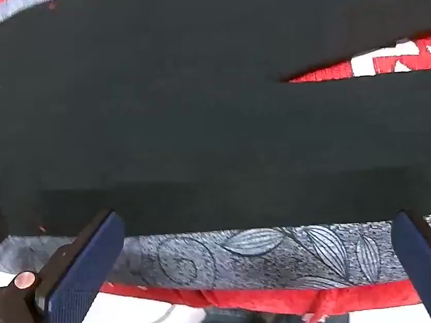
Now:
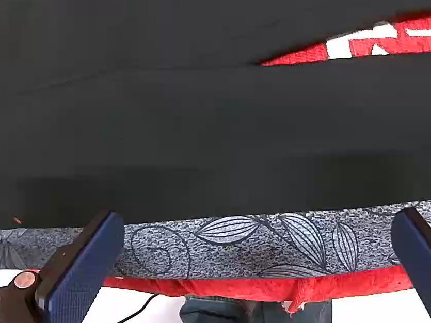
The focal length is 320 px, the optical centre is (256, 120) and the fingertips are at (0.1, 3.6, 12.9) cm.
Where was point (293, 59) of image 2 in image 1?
[319, 76]
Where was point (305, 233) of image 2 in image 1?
[329, 245]
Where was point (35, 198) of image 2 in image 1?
[56, 206]
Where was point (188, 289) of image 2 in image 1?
[210, 300]
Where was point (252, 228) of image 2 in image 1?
[277, 240]
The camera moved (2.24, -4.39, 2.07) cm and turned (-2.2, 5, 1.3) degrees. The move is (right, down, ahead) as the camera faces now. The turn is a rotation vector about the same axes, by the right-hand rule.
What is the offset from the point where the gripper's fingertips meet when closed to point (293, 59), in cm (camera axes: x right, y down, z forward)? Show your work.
Same point in image 1: (319, 76)
Lens distortion: too large to triangulate
Depth ≈ 24.1 cm
Right of the camera = (x − centre x) × depth ÷ focal length = (293 − 256) × 24.1 ÷ 320 = 2.8 cm
Down from the camera = (y − centre y) × depth ÷ focal length = (59 − 120) × 24.1 ÷ 320 = -4.6 cm
Offset = (right, down, depth) − fingertips = (2.8, -4.6, 24.1) − (0.1, 3.6, 12.9) = (2.7, -8.2, 11.2) cm
Would closing now pinch that exact spot? no
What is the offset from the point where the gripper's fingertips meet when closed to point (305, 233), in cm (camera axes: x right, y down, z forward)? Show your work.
Same point in image 1: (329, 245)
Lens distortion: too large to triangulate
Depth ≈ 22.9 cm
Right of the camera ≈ 3.7 cm
Down from the camera ≈ 8.6 cm
Offset = (right, down, depth) − fingertips = (3.7, 8.6, 22.9) − (0.1, 3.6, 12.9) = (3.6, 5.0, 10.0) cm
Would closing now pinch that exact spot? no
